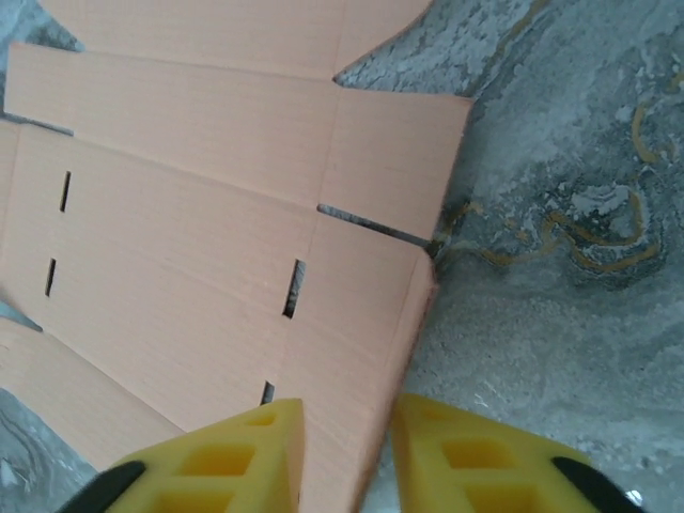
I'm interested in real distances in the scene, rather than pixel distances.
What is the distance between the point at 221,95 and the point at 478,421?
13.8 cm

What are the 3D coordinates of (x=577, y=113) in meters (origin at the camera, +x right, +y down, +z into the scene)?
(0.056, -0.034, 0.099)

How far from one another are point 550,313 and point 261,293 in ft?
0.31

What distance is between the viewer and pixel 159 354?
0.593 ft

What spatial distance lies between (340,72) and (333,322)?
0.260 feet

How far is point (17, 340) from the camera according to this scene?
23.2 cm

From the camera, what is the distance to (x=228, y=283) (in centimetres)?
16.0

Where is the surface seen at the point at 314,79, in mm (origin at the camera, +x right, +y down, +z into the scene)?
(-9, -57, 134)

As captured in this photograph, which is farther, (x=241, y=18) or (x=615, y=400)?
(x=241, y=18)

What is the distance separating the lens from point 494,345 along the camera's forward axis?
113 millimetres

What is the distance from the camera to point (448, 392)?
0.12m

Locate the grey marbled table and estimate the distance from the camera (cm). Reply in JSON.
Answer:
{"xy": [556, 322], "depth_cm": 10.5}

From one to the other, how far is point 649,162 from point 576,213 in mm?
18

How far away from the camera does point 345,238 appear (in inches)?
5.21

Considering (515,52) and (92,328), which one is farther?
(92,328)

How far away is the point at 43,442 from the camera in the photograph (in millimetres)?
247

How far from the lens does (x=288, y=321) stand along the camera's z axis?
0.481 ft

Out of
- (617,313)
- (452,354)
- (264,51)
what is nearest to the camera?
(617,313)
